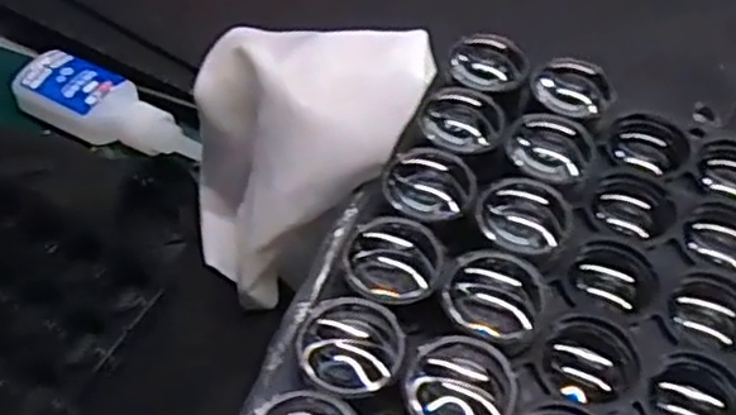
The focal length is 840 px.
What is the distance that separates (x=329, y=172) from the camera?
10.36 inches

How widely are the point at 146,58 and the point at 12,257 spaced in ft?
0.419

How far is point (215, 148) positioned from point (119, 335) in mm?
77

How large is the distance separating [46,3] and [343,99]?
22.8 centimetres

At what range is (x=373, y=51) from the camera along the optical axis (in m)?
0.274

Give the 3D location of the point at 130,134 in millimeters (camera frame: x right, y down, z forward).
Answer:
(-109, -34, 389)

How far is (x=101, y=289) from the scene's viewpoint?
0.315 meters

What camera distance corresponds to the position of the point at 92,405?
296 millimetres

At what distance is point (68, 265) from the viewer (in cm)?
31.8

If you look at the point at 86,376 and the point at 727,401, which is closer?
the point at 727,401

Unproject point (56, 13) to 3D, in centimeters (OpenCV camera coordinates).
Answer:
(-15.4, -9.6, 41.7)

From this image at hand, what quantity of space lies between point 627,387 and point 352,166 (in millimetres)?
113

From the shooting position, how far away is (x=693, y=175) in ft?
0.725

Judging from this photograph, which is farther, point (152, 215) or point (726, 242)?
point (152, 215)

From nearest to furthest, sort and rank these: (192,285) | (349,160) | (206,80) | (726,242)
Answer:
(726,242)
(349,160)
(206,80)
(192,285)

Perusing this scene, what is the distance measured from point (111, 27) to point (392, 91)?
20.4 centimetres

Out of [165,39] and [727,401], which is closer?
[727,401]

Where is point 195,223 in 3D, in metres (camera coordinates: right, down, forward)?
(-0.070, 0.006, 0.341)

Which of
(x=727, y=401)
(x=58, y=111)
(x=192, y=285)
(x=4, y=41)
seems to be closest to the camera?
(x=727, y=401)

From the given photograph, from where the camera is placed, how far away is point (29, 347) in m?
0.296

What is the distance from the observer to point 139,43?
408mm

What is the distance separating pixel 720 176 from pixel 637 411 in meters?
0.078

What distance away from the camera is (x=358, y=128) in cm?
26.2
